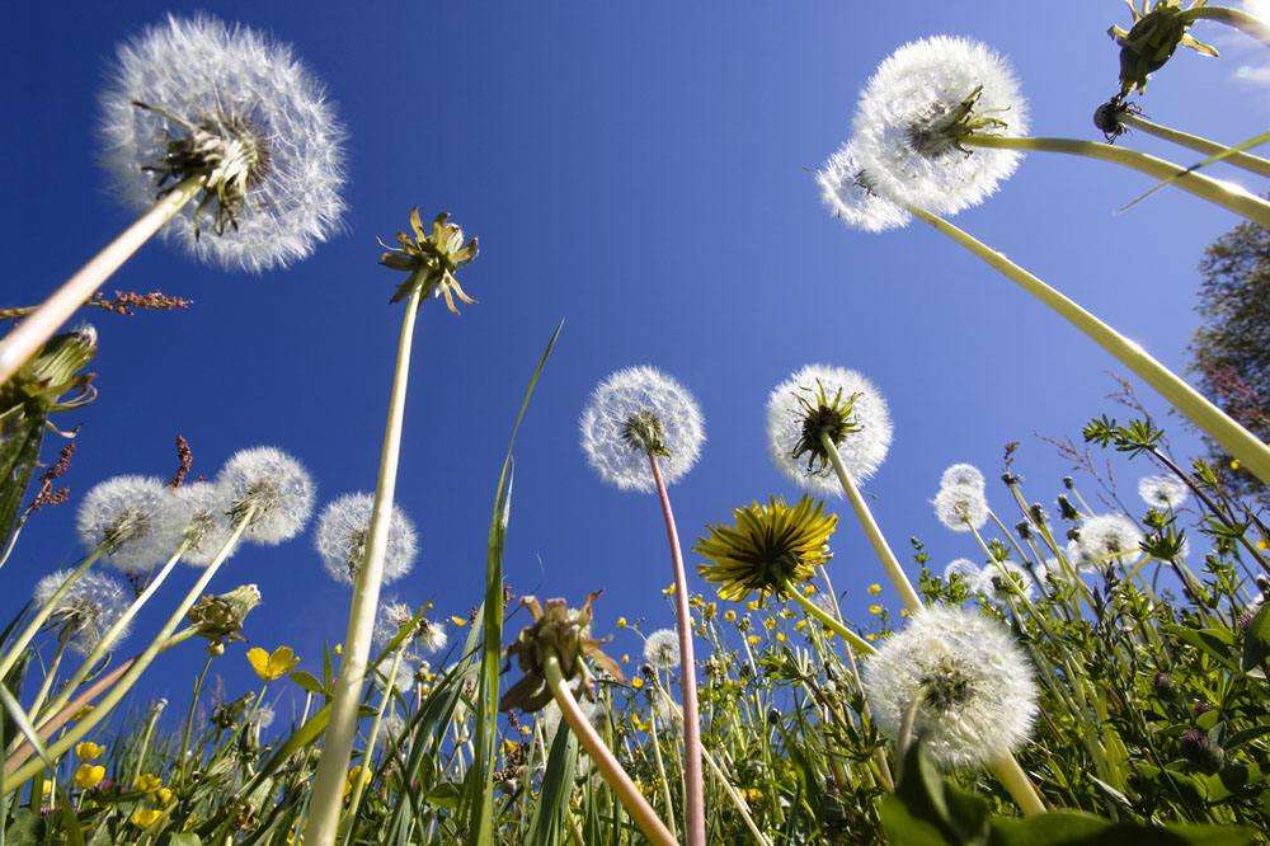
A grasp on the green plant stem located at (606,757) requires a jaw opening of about 0.2 inches.
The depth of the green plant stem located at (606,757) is 8.5 inches.
